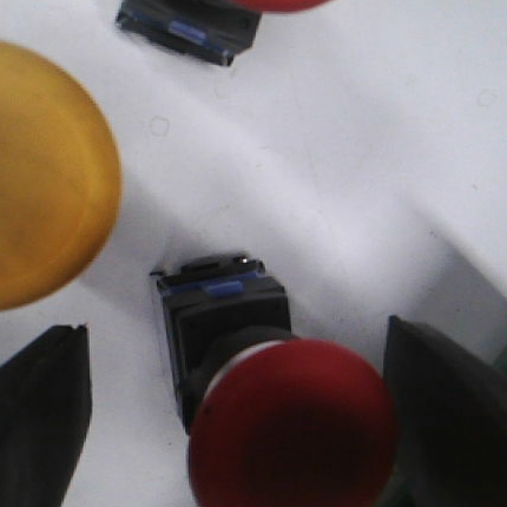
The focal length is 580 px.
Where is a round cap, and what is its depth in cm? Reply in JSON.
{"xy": [292, 433], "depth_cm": 10.0}
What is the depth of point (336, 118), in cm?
17.5
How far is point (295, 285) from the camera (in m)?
0.180
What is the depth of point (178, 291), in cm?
14.7
